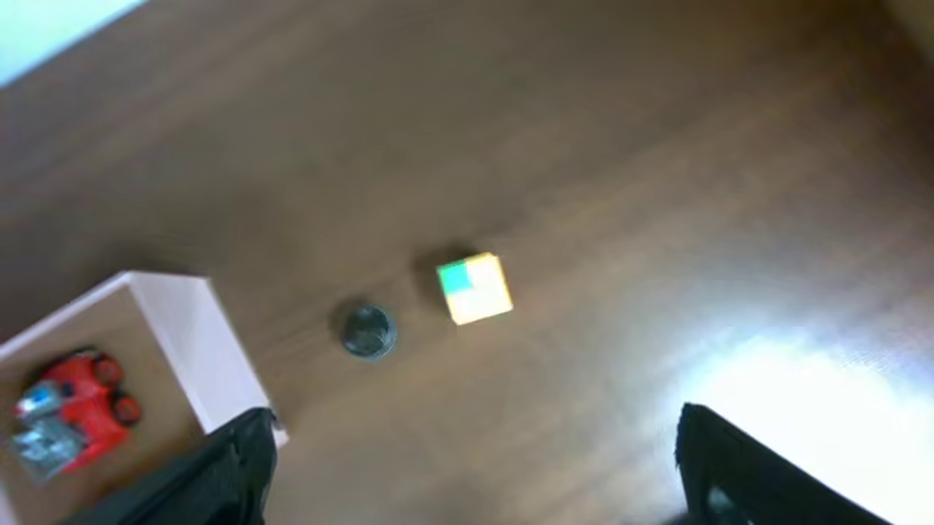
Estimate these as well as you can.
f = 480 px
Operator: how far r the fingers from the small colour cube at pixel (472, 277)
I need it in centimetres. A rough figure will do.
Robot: approximately 32 cm
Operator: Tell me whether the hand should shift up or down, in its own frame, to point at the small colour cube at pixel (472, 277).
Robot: down
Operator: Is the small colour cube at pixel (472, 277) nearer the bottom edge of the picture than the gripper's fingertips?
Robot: no
